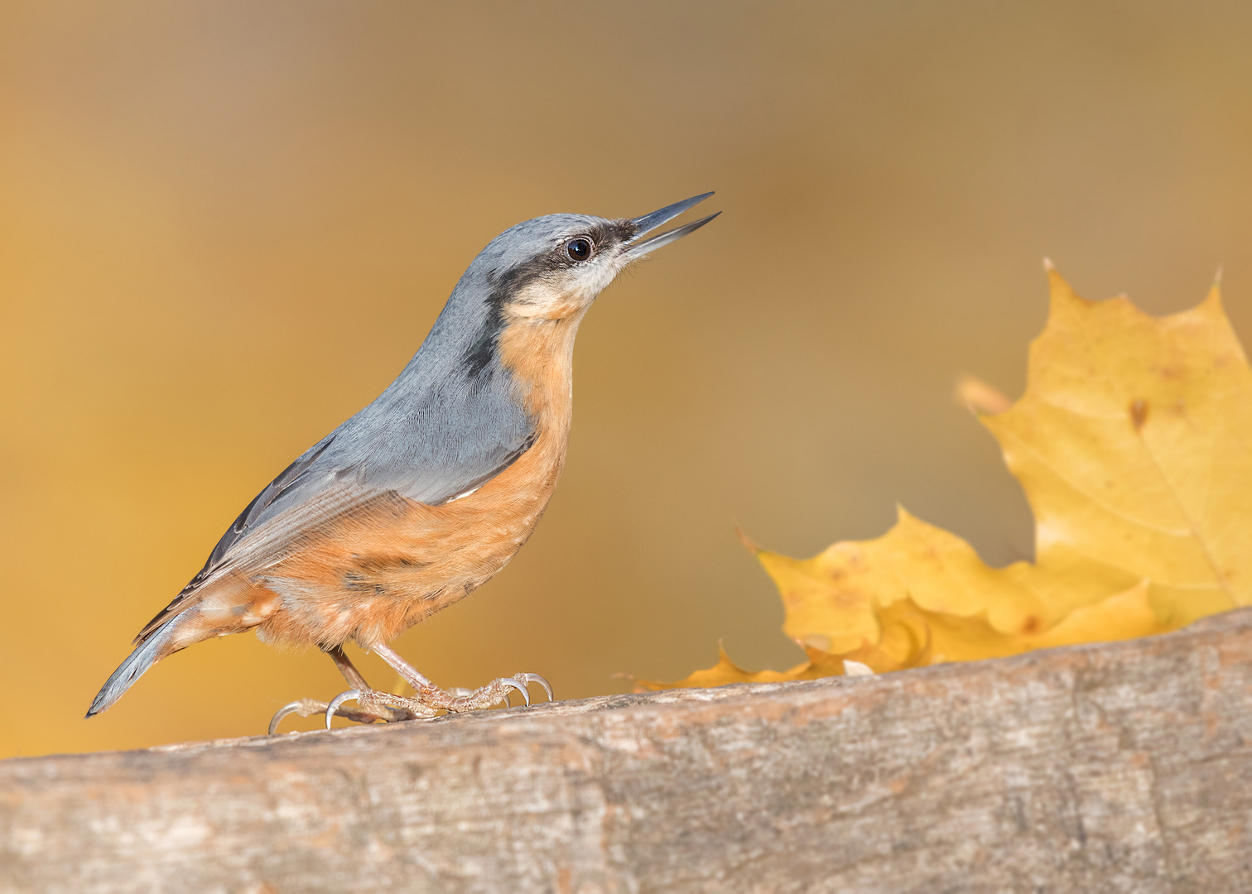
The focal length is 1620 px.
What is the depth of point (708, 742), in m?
0.204
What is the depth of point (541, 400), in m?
0.286
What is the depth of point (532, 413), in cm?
28.2
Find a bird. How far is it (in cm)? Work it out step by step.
Location: (417, 478)
Endpoints: (97, 713), (708, 193)
Size in pixels = sqrt((708 - 97)^2 + (713 - 193)^2) = 802 px
Actual size ≈ 13.5 cm
Distance = focal length * actual size / size in pixels = 1620 * 13.5 / 802 = 27.3 cm
